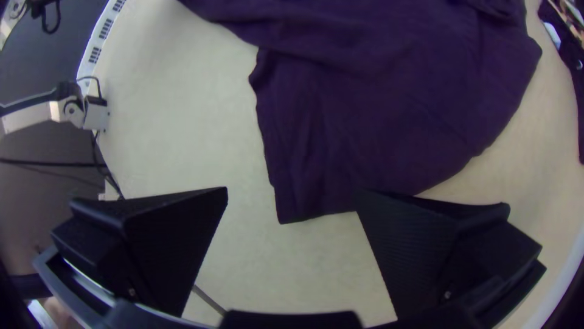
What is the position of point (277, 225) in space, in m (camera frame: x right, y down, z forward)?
(-0.014, 0.078, 0.180)

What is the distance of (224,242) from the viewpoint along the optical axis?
0.652 ft

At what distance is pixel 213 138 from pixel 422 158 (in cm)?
19.3

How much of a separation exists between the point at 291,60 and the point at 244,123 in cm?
7.4

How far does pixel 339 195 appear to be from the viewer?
0.150 metres

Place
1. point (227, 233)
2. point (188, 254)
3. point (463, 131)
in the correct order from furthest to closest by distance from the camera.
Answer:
point (227, 233), point (463, 131), point (188, 254)

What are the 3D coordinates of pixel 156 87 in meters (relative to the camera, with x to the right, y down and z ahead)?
(-0.201, -0.077, 0.253)

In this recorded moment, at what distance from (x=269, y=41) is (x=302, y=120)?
7.8 centimetres

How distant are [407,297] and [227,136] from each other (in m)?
0.195

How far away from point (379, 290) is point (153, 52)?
1.437 feet

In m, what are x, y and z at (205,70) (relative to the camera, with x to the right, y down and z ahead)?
(-0.102, -0.080, 0.219)

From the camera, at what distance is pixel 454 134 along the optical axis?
0.119 metres

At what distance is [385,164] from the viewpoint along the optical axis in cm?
14.1

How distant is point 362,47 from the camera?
0.150 meters

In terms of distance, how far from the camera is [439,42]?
0.123 meters

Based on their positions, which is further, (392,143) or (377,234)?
(392,143)

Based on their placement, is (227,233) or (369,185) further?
(227,233)

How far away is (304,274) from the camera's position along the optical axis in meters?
0.169

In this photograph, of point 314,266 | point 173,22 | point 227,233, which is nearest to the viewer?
point 314,266

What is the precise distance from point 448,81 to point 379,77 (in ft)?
0.186

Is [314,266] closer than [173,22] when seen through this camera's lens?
Yes

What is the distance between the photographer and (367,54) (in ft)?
0.488

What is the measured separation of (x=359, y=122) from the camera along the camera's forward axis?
0.150 metres
